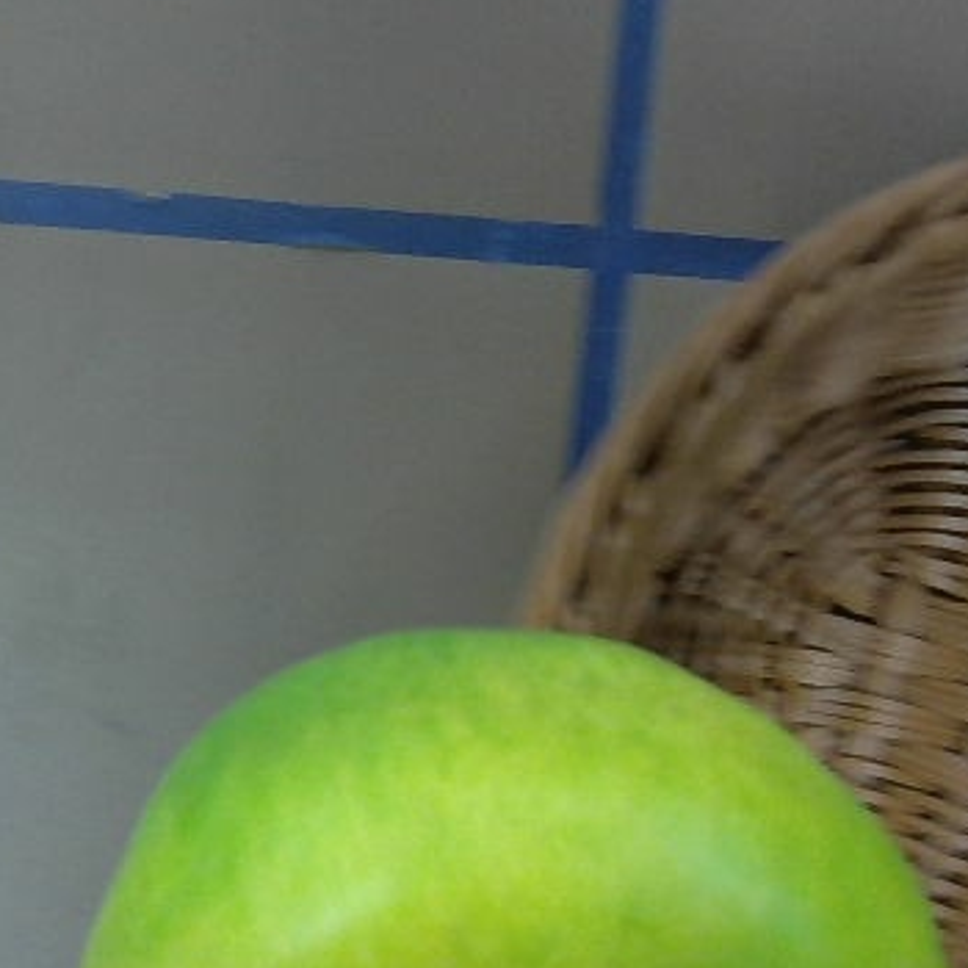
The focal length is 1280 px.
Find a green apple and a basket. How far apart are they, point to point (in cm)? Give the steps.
Green apple: pixel (499, 925), depth ≈ 10.2 cm
Basket: pixel (925, 499), depth ≈ 29.5 cm
Offset in the image plane ≈ 12.3 cm
Depth offset = 29.5 - 10.2 = 19.3 cm
Distance = √(offset in the image plane² + depth offset²) = √(12.3² + 19.3²) = 22.9 cm
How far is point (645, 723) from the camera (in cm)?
11.5
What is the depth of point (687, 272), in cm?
29.8
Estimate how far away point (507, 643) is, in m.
0.13
